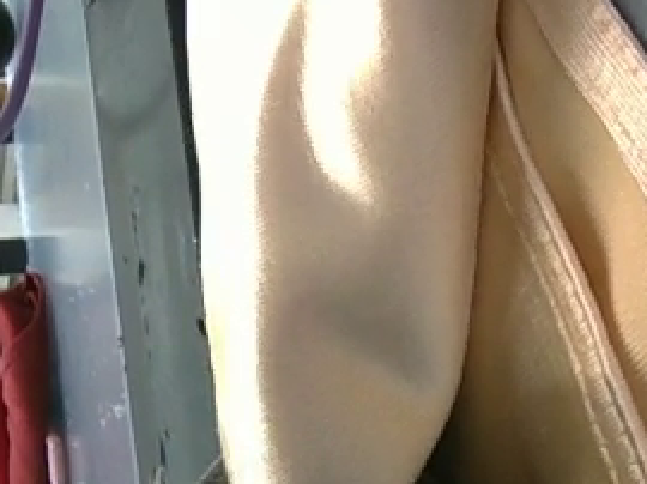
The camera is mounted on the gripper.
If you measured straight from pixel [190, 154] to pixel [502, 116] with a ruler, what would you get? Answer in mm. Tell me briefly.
Somewhere around 170 mm.
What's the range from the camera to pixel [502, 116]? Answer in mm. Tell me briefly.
Close to 118 mm.
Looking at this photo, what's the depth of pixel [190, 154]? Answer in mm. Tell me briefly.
I'd say 276 mm.
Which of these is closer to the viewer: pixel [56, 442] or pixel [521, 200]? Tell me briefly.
Pixel [521, 200] sits closer.
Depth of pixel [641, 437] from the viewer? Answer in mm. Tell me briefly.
Estimated at 97 mm.
